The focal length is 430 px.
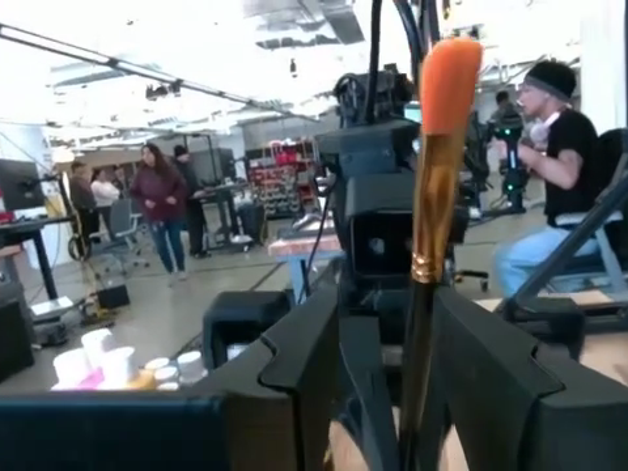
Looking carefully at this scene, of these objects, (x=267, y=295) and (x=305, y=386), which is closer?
(x=305, y=386)

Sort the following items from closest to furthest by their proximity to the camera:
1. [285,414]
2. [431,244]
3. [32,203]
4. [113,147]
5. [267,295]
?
[285,414], [431,244], [267,295], [32,203], [113,147]

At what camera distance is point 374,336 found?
0.613 feet

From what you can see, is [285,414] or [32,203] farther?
[32,203]

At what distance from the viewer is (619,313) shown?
59.8 cm

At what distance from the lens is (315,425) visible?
0.07m

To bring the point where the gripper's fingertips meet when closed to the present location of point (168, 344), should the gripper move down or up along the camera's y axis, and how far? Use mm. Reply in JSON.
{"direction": "down", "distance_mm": 784}

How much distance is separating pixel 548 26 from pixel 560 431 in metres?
5.13

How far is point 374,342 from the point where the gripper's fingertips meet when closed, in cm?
8.2

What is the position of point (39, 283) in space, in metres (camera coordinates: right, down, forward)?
(-2.566, 0.451, 4.196)

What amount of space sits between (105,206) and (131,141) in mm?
798

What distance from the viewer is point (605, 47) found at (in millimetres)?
3347

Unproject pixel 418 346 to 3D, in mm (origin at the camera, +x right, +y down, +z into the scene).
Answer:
(30, 32, 120)

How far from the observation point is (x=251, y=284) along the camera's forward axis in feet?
13.97

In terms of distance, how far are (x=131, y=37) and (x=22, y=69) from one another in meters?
1.18

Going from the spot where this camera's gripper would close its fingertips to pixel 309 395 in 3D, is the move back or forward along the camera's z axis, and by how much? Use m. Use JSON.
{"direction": "back", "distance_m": 0.044}

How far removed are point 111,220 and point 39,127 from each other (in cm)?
119.7

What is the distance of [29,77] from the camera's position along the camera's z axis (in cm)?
464.1

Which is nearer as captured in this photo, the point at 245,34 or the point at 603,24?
the point at 603,24

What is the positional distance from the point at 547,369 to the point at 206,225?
5488mm

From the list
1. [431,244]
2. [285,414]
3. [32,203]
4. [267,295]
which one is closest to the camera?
[285,414]

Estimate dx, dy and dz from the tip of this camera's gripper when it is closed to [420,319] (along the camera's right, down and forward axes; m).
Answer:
(0.009, 0.003, 0.006)

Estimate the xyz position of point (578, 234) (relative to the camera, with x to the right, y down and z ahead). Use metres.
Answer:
(0.380, -0.001, 0.573)

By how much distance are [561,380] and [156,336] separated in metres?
3.64

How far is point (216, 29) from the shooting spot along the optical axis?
4635 millimetres

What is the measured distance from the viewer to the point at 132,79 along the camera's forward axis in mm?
4903

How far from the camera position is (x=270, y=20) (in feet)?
14.83
